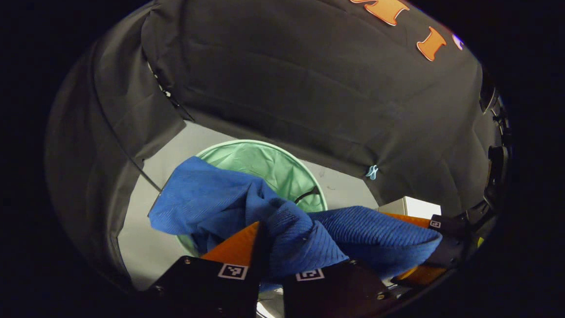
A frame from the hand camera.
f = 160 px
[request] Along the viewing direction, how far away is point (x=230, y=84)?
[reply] 63.1 centimeters
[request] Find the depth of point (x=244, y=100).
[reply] 71.6 centimeters
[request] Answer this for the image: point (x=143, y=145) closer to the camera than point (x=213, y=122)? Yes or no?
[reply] Yes
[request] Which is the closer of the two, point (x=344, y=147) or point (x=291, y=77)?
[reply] Point (x=291, y=77)
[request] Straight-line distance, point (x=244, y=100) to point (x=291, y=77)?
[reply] 27.4 centimeters
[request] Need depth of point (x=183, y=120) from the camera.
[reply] 85.7 centimeters
